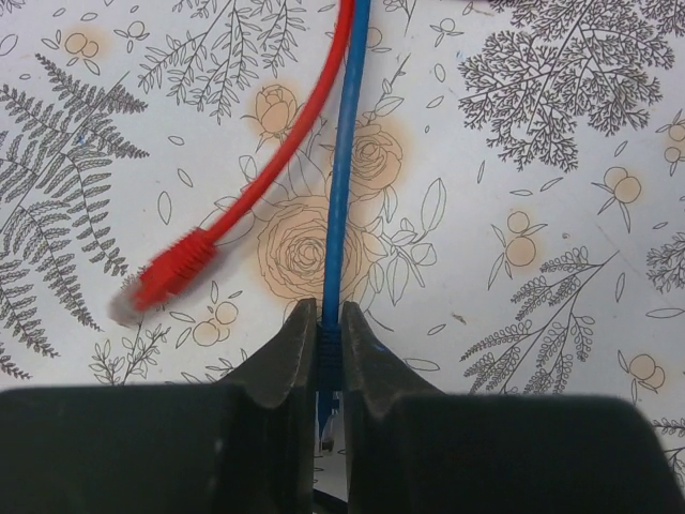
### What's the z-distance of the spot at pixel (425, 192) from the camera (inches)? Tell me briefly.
The spot at pixel (425, 192) sits 6.2 in from the camera.

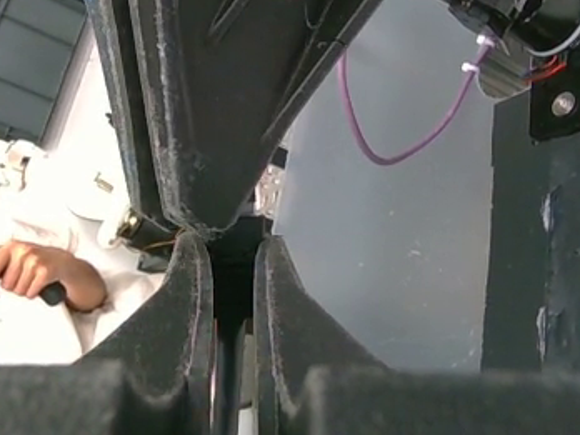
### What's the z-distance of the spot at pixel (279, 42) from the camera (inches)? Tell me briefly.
The spot at pixel (279, 42) sits 5.1 in from the camera.

